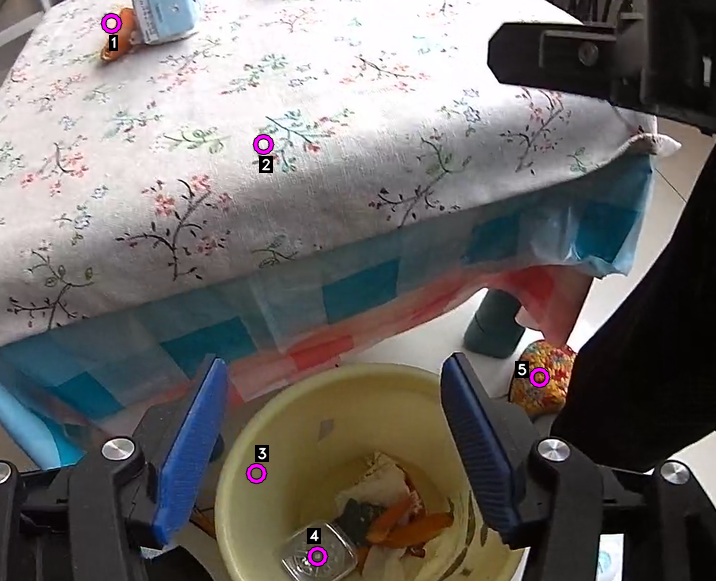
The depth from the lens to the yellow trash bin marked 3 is 32 cm.
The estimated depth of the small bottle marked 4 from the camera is 33 cm.
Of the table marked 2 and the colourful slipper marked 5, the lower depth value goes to the table.
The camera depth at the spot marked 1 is 33 cm.
